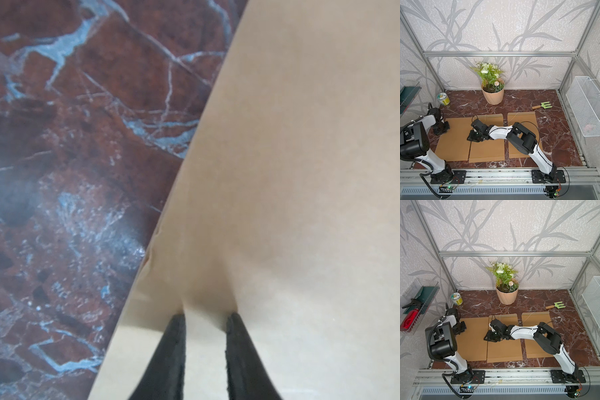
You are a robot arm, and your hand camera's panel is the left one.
### Determine if the file bag near (336, 172) is positioned left of the end effector.
no

### how much further forward from the jaw tips to the file bag near (336, 172)
I need it in inches.
0.4 inches

### From the gripper's perspective, how far above or below its aim is the file bag near (336, 172) (inches)?
up: 2.4 inches

